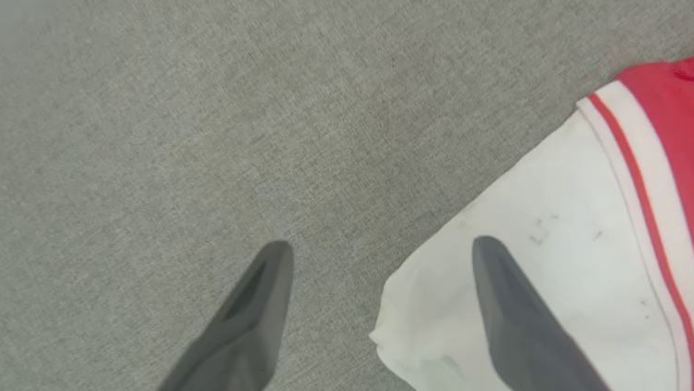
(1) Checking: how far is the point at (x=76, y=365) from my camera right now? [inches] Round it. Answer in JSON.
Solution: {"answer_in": 9}
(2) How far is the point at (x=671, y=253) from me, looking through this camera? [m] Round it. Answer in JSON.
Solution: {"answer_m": 0.16}
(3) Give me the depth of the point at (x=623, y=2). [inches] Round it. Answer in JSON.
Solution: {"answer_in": 7}
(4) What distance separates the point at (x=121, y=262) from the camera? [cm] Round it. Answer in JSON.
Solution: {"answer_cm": 22}
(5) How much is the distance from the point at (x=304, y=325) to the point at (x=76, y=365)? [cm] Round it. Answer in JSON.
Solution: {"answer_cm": 11}
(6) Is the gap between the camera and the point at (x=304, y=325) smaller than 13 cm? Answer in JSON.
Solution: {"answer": false}
